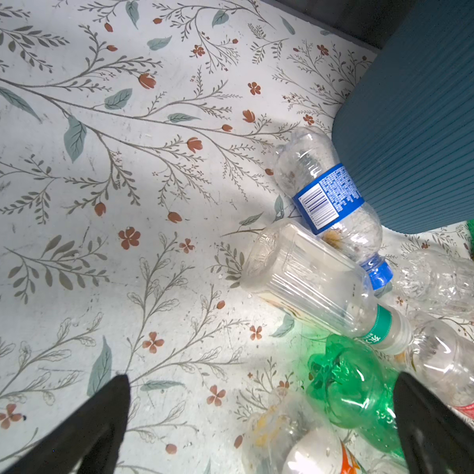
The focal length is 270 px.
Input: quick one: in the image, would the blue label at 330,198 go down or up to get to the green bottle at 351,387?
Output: Down
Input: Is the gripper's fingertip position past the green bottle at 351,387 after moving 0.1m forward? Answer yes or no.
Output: Yes
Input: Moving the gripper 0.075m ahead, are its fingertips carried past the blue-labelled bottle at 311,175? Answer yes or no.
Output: No
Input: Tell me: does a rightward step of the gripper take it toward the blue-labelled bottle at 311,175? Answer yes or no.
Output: Yes
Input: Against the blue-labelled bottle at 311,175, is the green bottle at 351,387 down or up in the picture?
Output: Down
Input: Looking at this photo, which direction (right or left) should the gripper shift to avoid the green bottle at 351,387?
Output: Left
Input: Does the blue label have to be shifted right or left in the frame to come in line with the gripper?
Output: Left
